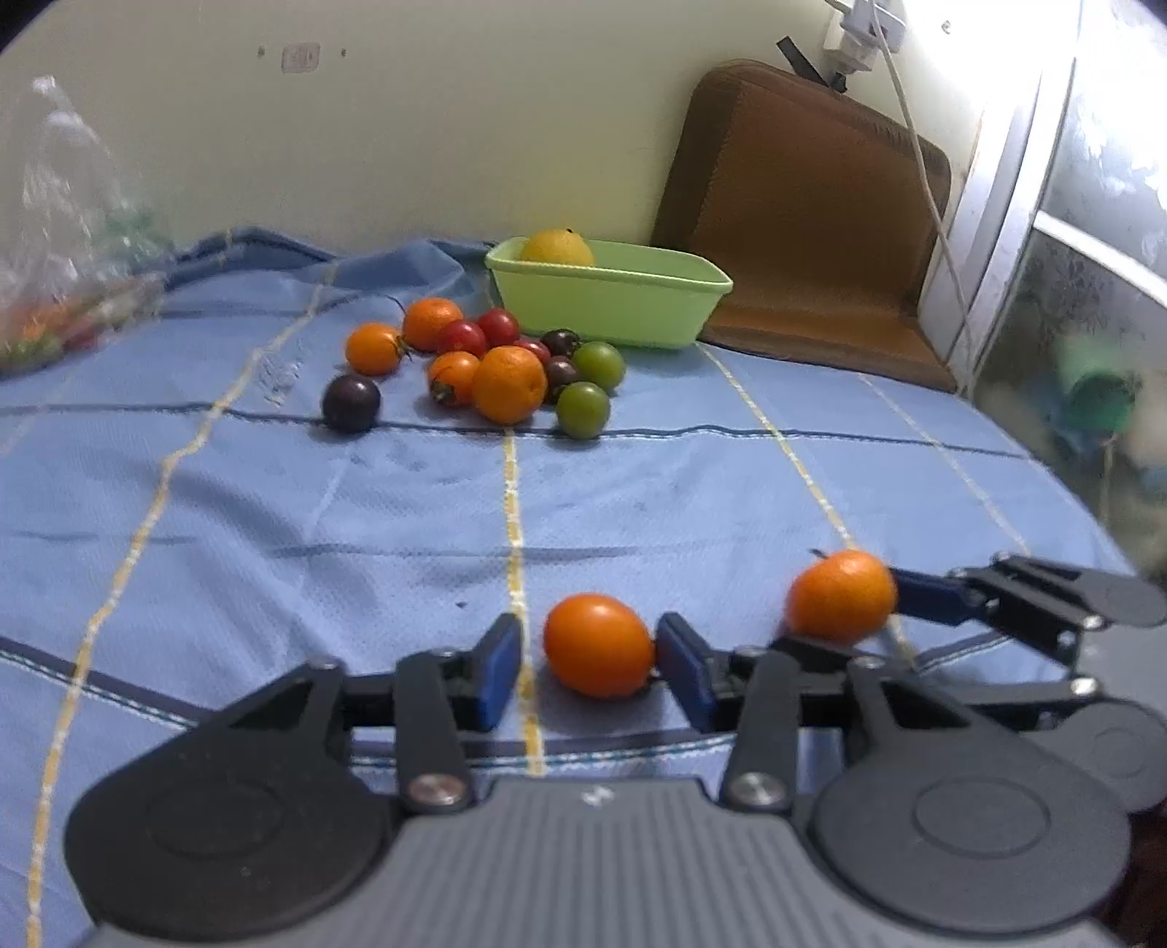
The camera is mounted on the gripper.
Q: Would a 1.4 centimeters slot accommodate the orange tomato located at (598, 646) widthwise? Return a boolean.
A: false
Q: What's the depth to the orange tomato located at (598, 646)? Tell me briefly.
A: Its depth is about 13.8 centimeters.
